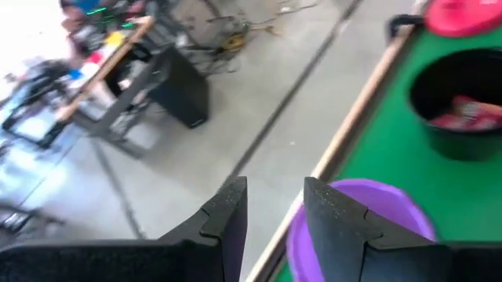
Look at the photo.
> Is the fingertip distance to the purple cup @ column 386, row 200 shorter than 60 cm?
Yes.
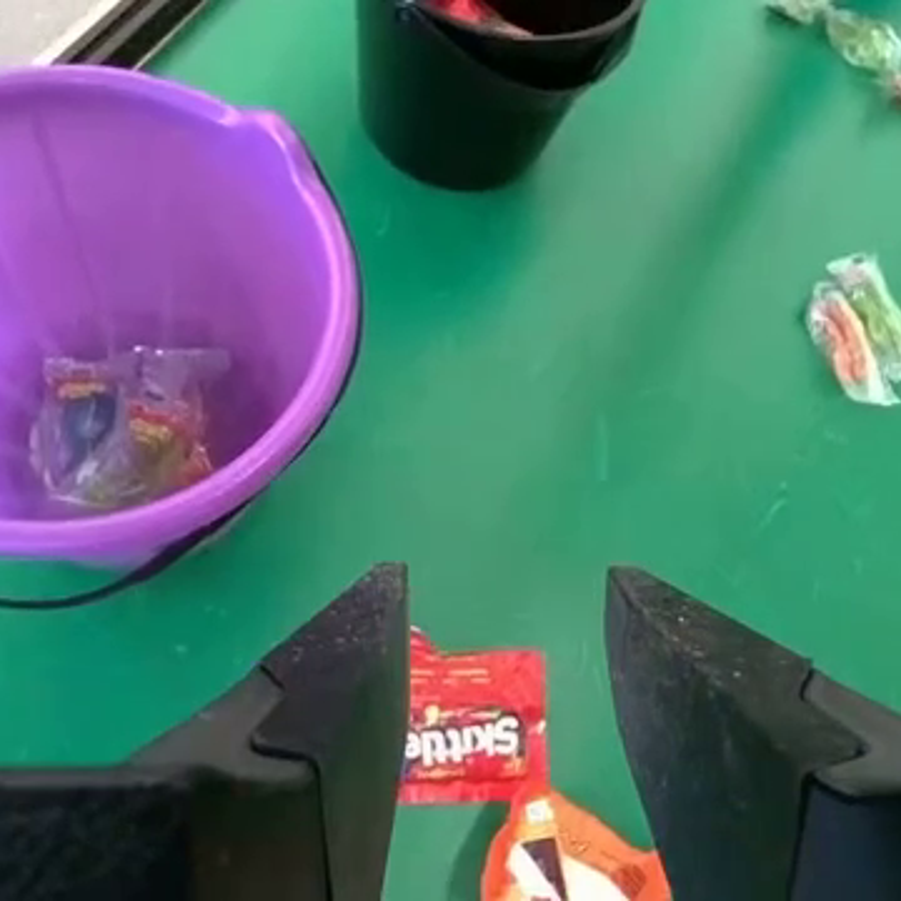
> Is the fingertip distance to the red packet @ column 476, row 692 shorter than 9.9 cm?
No.
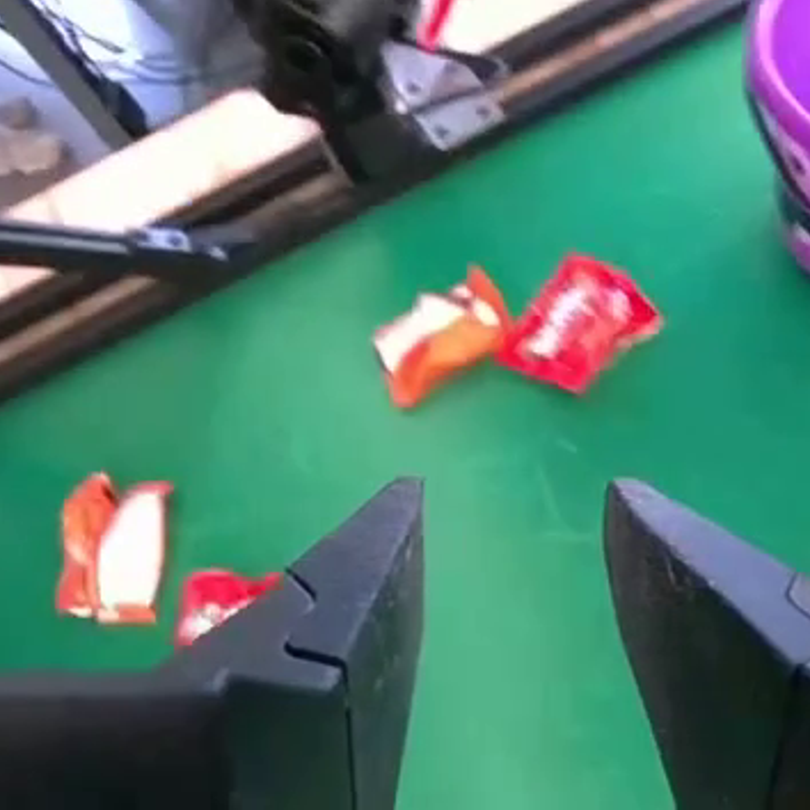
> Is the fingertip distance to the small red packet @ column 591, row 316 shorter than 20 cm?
No.
